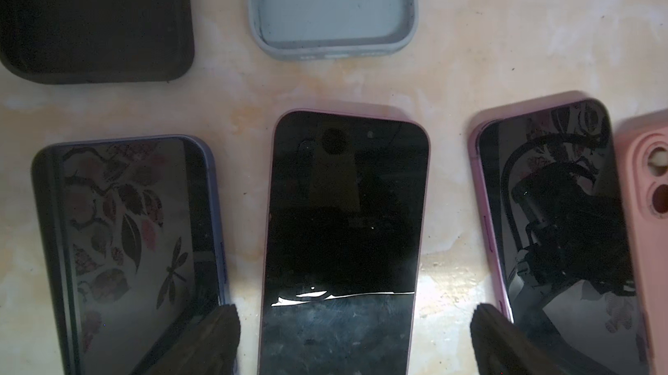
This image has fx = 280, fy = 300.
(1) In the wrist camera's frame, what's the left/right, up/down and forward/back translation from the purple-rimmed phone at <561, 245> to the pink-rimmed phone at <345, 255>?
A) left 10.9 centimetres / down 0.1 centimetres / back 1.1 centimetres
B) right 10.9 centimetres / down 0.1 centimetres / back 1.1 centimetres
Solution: A
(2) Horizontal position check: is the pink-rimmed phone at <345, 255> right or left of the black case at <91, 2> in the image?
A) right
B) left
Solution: A
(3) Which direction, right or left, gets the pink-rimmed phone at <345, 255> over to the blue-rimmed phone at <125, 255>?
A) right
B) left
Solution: B
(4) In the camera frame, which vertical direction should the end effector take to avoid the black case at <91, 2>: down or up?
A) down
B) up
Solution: A
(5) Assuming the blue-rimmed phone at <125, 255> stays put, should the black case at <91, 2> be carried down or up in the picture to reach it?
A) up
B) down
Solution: B
